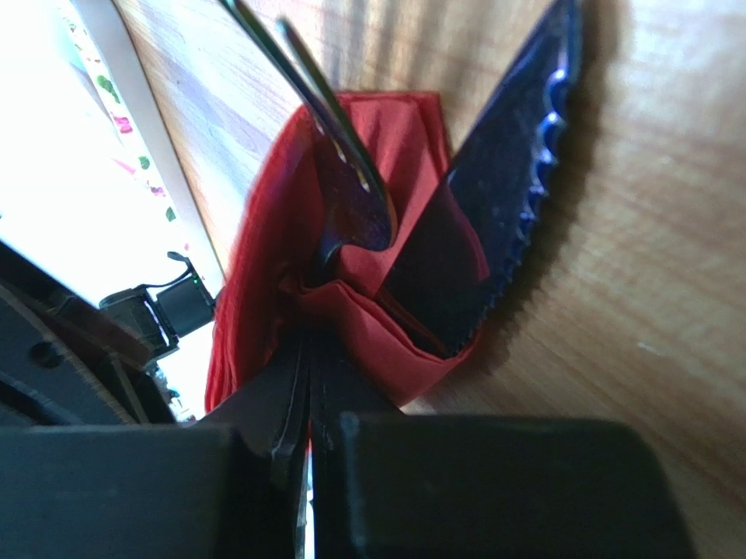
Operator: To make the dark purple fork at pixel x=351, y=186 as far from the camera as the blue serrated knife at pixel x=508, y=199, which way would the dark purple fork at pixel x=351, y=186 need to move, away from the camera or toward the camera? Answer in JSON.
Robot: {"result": "toward the camera"}
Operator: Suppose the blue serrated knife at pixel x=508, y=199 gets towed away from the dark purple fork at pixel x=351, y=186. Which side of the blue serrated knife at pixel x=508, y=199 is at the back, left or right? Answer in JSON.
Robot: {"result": "left"}
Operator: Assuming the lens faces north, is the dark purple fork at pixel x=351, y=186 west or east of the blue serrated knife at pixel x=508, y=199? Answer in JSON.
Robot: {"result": "west"}
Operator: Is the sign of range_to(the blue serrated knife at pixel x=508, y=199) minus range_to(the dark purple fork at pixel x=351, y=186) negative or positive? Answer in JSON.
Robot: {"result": "negative"}
